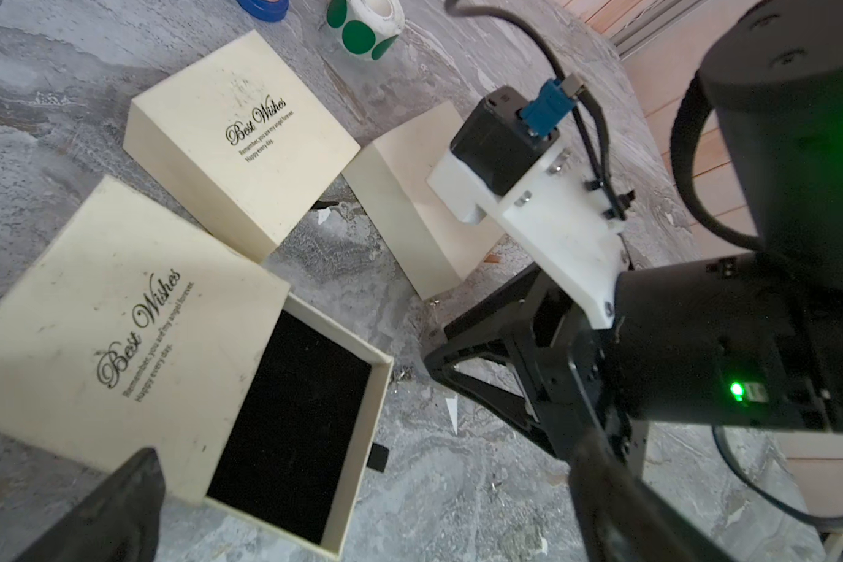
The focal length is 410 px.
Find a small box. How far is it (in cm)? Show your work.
Pixel: (146, 341)
Edges: (12, 288), (375, 426)
Apparent span = sqrt((375 - 12)^2 + (426 - 288)^2) = 388 px
Actual span: about 13.7 cm
Depth = focal length * actual span / apparent span = 410 * 13.7 / 388 = 14.5 cm
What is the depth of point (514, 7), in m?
0.507
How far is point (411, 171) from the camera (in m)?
0.237
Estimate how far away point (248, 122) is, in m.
0.188
